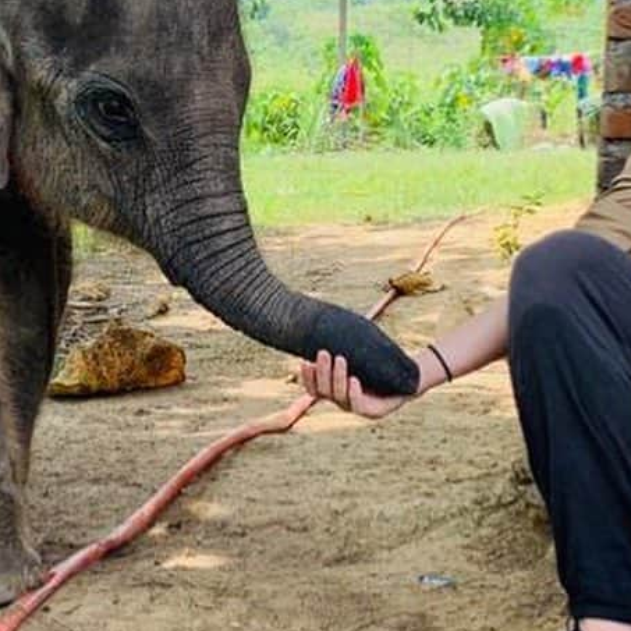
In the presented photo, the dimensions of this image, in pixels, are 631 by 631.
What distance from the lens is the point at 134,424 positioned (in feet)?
19.1

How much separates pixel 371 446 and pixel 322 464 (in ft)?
0.84

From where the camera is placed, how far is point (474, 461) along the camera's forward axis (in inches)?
200

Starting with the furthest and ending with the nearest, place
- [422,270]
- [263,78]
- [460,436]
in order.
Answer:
1. [263,78]
2. [422,270]
3. [460,436]

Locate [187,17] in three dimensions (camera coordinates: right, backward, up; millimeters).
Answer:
(-278, -3856, 647)

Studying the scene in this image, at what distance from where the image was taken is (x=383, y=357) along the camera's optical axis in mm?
3441

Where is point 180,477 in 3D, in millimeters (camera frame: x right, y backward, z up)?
(-353, -4717, -419)

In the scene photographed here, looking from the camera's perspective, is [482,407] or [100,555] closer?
[100,555]

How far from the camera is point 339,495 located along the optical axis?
4.79 m

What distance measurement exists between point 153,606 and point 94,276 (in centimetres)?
503

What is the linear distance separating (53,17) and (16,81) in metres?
0.17

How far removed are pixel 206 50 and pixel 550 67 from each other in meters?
21.6

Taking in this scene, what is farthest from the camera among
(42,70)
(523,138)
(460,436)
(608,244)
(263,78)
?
(263,78)

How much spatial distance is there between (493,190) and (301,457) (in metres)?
7.90

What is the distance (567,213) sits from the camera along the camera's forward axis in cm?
1005

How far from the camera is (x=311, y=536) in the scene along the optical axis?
443 cm

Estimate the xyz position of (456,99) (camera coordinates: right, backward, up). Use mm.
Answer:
(1731, -21976, 2652)

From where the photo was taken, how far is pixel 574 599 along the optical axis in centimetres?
313

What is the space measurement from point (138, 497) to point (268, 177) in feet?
32.2

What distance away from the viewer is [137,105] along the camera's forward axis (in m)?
3.82

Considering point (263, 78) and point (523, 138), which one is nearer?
point (523, 138)

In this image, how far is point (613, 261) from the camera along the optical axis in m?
3.13

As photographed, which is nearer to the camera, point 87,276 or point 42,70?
point 42,70
